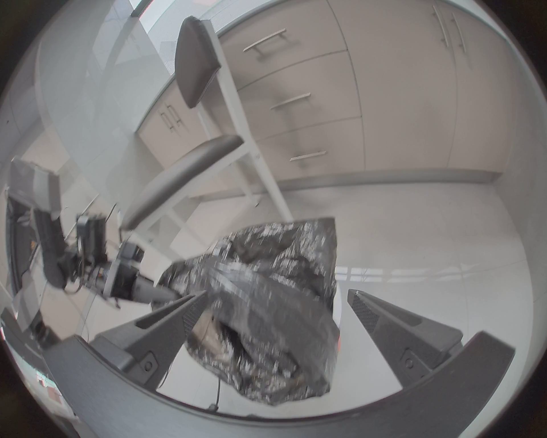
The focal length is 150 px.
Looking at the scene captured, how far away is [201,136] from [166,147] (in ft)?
1.13

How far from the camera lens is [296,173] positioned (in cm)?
67.2

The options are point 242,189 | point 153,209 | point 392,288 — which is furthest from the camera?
point 242,189

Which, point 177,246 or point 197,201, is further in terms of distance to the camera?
point 197,201

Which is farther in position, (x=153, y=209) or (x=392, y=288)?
(x=392, y=288)

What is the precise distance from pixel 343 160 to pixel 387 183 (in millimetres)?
272

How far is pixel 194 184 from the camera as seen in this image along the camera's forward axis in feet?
1.04

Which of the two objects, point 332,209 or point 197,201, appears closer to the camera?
point 332,209

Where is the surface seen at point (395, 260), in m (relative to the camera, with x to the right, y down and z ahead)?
(0.396, 0.133, 0.380)

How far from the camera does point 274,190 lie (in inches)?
18.65

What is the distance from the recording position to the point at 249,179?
0.80 metres

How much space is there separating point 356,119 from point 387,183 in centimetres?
36.1

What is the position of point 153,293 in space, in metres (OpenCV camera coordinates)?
(-0.164, 0.101, 0.154)

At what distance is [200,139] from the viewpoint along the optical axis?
657mm

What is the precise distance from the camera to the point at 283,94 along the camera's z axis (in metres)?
0.42

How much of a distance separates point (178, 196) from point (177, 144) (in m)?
0.67

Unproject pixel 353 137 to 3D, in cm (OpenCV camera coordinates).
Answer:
(29.5, -29.7, 45.5)

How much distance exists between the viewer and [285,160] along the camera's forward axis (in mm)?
635

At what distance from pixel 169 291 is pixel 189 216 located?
1137mm

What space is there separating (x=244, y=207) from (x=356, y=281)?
2.348ft

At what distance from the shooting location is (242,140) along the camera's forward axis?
1.142 ft

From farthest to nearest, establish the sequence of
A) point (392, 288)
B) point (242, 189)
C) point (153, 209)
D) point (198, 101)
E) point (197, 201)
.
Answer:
point (197, 201) > point (242, 189) > point (198, 101) > point (392, 288) > point (153, 209)

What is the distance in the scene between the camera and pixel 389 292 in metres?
0.33
